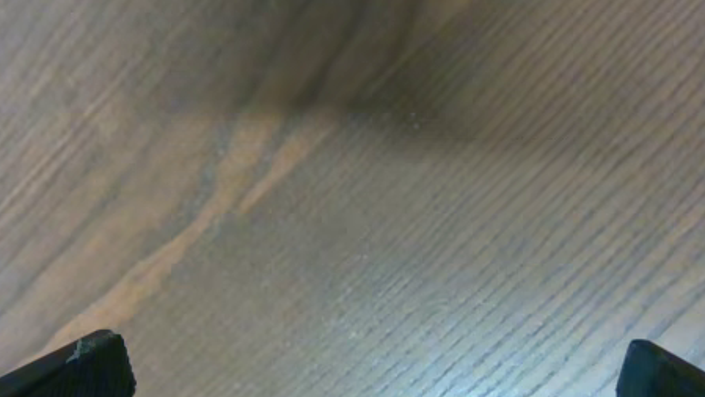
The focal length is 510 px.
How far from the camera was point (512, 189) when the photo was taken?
20.3 cm

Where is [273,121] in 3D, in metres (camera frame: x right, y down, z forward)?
(-0.034, -0.034, 0.225)

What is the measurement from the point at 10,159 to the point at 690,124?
0.30m

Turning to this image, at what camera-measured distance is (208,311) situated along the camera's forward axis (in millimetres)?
232

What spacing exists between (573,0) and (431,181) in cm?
9.1

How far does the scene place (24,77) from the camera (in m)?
0.25

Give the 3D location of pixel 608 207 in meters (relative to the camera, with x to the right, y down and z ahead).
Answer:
(0.100, 0.004, 0.195)

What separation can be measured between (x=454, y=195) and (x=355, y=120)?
52 millimetres

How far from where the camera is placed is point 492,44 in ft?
0.67

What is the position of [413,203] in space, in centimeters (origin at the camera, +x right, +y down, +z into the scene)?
(2.6, 0.2, 21.2)

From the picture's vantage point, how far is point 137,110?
239 mm

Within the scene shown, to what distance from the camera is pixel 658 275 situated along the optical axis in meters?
0.19

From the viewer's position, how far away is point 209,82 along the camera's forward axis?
0.758 feet

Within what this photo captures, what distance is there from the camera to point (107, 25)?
0.24 meters

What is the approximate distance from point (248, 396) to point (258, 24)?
0.17 meters

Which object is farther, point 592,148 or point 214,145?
point 214,145

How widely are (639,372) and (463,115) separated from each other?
0.14 meters

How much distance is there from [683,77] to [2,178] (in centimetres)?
30.9

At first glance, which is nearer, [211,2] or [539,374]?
[539,374]

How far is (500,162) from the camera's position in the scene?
20.4 cm
